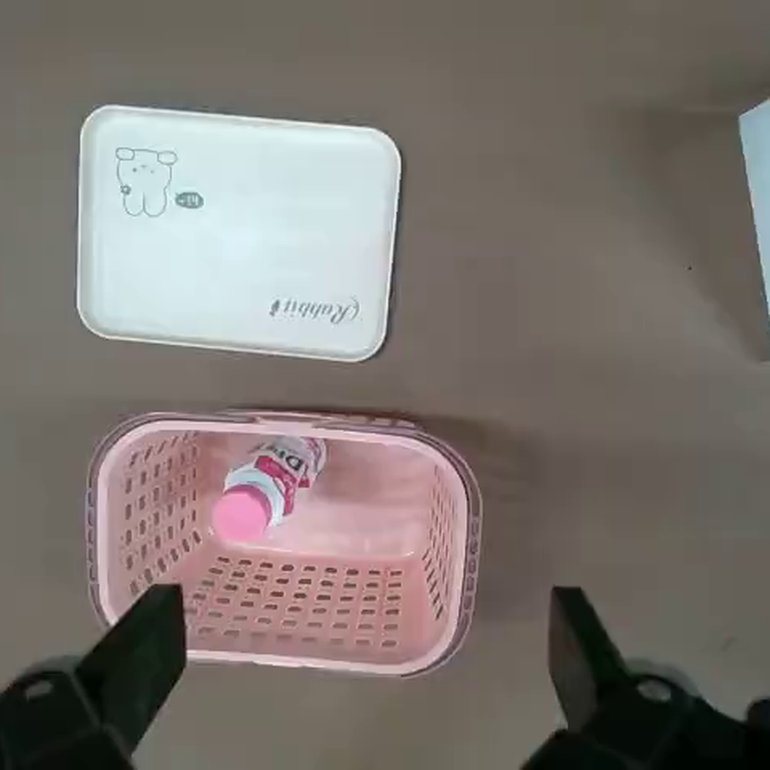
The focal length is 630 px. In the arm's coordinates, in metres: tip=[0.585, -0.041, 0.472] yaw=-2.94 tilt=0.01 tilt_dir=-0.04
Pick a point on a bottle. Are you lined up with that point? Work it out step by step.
Bottle: pixel (262, 485)
Going straight down, the gripper lands at: (410, 386)
Gap right in the picture ~ -0.105 m
Gap up in the picture ~ -0.053 m
Picture right, in the arm's axes = (cos(yaw), sin(yaw)) = (cos(-2.94), sin(-2.94)) = (-0.980, -0.200)
Picture up, in the arm's axes = (-sin(yaw), cos(yaw)) = (0.200, -0.980)
Move = gap right * picture right + gap up * picture up = -0.105 * (-0.980, -0.200) + (-0.053) * (0.200, -0.980) = (0.092, 0.073) m
Target = tip + move = (0.585, -0.041) + (0.092, 0.073) = (0.677, 0.032) m
Distance to move = sqrt(0.092**2 + 0.073**2) = 0.117 m
Lined up (within 0.02 m)? 0.117 >= 0.02, so no
